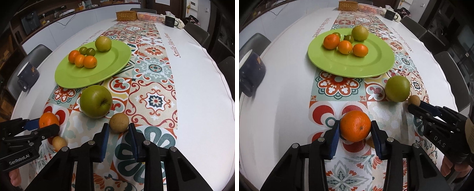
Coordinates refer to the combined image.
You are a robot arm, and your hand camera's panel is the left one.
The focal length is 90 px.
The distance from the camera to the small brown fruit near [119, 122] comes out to 11cm.
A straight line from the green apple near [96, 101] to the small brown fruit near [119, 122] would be 4cm long.
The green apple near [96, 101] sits 11cm from the camera.
